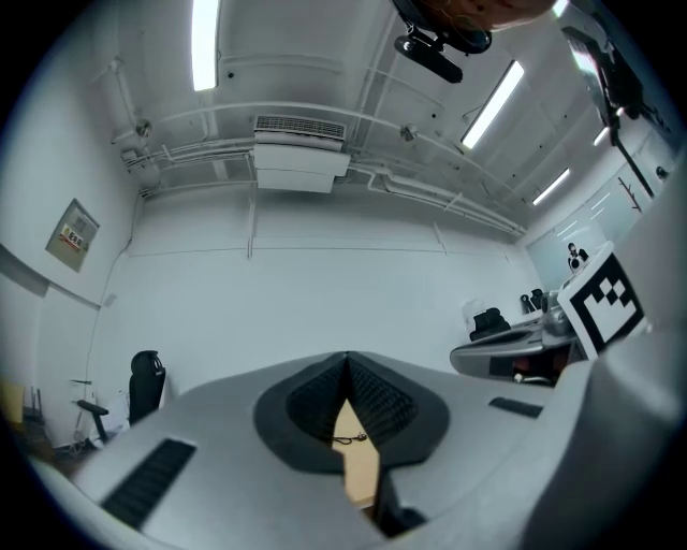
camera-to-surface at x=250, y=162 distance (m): 1.34
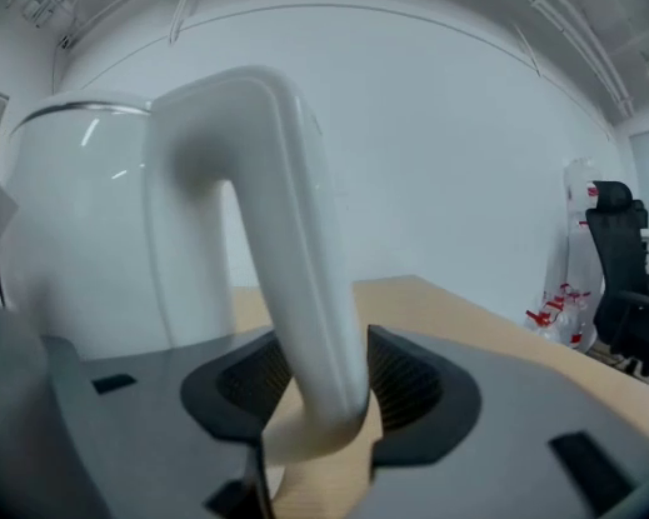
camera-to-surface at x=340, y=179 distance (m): 0.57
